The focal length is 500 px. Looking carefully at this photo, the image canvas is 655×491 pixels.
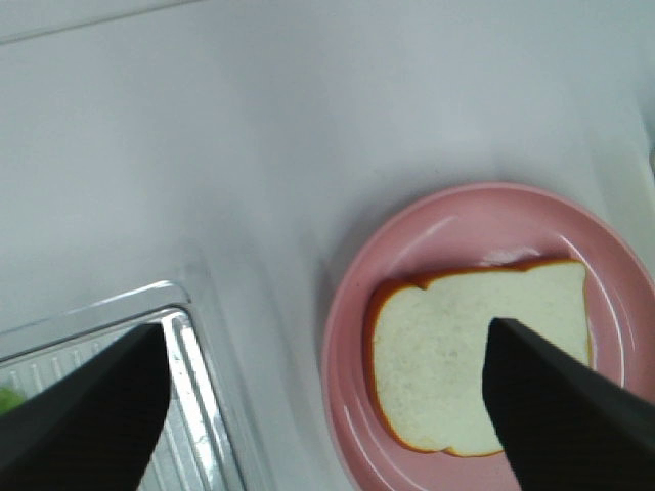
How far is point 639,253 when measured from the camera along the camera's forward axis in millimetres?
336

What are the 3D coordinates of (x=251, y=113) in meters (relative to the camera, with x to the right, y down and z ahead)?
(-0.045, -0.066, 0.304)

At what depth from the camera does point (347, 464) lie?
27.3cm

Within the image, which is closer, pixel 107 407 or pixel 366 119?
pixel 107 407

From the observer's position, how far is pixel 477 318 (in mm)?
288

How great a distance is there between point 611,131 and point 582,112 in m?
0.024

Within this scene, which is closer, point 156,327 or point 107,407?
point 107,407

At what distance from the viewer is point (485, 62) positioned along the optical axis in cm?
32.8

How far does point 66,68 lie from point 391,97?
0.627 ft

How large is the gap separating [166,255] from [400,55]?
7.42 inches

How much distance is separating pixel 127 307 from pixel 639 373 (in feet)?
0.999

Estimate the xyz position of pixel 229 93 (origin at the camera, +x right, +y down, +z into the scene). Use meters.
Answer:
(-0.057, -0.077, 0.303)

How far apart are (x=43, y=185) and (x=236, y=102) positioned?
0.386 ft

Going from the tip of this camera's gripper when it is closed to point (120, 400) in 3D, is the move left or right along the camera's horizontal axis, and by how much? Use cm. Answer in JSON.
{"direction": "left", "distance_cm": 3.8}

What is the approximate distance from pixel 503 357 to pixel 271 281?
0.201 m

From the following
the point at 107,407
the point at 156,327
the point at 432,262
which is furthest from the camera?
the point at 432,262

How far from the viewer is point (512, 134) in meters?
0.328

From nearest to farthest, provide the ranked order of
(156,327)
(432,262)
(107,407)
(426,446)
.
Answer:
(107,407), (156,327), (426,446), (432,262)

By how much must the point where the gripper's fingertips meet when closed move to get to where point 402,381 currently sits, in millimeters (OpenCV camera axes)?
(43, 56, 160)

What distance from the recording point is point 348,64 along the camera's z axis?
31.4 cm

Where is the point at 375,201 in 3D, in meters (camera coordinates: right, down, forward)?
(0.031, -0.014, 0.312)

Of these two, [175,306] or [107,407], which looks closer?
[107,407]

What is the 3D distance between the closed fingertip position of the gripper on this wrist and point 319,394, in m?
0.191

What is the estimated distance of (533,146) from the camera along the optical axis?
0.330 meters

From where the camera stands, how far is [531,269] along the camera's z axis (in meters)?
0.297

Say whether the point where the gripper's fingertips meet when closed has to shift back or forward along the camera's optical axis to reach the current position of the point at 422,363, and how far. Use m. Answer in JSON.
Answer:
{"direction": "forward", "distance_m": 0.162}

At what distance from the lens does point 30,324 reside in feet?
0.912
